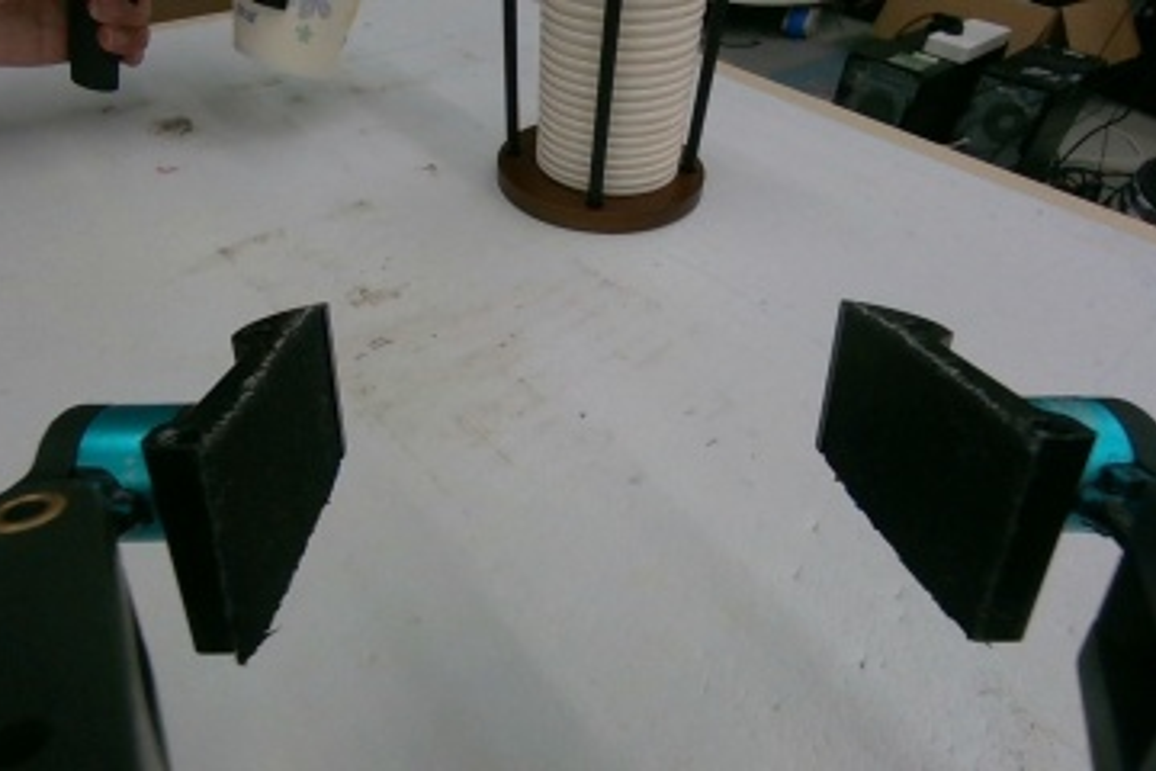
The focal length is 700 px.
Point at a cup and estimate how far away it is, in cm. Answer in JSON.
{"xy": [303, 46], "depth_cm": 36.9}
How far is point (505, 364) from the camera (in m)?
0.261
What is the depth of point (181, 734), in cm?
16.3
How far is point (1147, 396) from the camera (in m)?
0.259
